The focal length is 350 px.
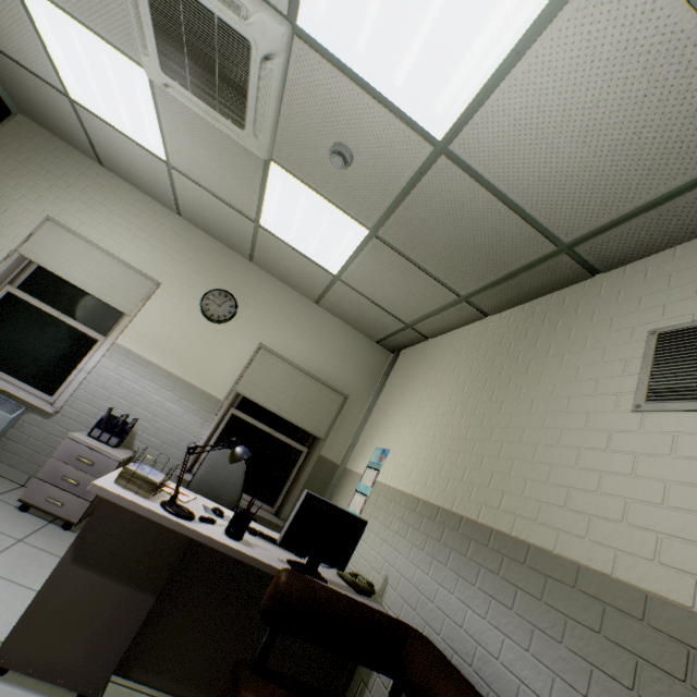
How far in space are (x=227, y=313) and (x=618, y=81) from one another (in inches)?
155

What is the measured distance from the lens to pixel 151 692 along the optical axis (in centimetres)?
193

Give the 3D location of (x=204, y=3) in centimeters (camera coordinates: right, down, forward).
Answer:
(-76, -183, 185)

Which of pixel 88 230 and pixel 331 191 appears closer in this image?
pixel 331 191

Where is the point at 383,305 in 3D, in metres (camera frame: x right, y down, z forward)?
(0.40, -0.48, 3.90)

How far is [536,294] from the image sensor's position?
265 centimetres

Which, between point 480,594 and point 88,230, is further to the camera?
point 88,230

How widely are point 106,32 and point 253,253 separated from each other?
2.22 meters

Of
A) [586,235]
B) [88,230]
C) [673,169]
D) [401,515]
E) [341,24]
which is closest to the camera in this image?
[673,169]

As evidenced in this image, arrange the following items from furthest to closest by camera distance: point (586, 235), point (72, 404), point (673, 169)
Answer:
1. point (72, 404)
2. point (586, 235)
3. point (673, 169)

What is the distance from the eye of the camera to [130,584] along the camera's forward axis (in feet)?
5.86

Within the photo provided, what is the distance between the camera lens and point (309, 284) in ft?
14.2

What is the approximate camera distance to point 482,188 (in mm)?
2100

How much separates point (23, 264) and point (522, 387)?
201 inches

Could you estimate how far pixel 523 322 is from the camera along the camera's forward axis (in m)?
2.67

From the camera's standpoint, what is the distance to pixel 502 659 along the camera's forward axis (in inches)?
58.4

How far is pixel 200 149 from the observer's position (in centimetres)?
303

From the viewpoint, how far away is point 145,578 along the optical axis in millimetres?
1810

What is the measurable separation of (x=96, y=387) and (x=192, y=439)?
1.15 m

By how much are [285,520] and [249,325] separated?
95.0 inches

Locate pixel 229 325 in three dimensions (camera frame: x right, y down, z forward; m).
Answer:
(-1.49, -0.29, 4.35)

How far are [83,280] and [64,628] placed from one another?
342cm
